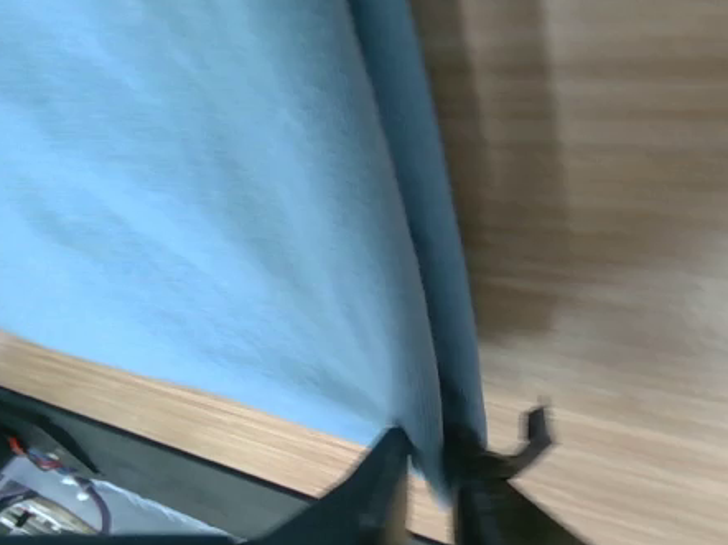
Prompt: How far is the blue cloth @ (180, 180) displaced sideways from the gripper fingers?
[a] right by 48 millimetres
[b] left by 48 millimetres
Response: b

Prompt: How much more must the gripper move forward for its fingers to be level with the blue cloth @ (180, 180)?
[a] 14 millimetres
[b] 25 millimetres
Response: b

